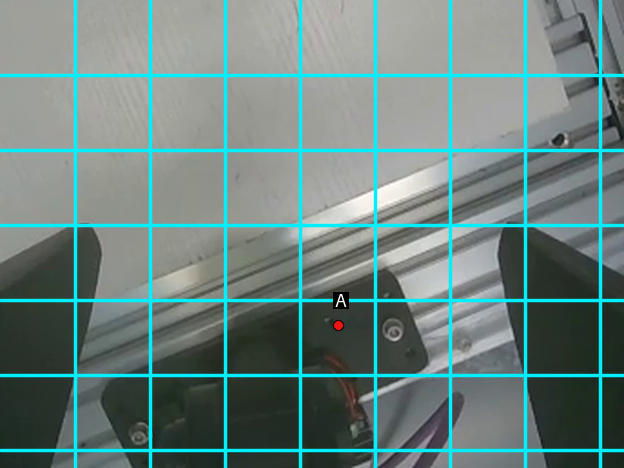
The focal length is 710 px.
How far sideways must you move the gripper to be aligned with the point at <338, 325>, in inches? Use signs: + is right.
+1.0
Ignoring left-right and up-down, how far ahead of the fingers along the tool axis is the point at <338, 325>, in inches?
4.6
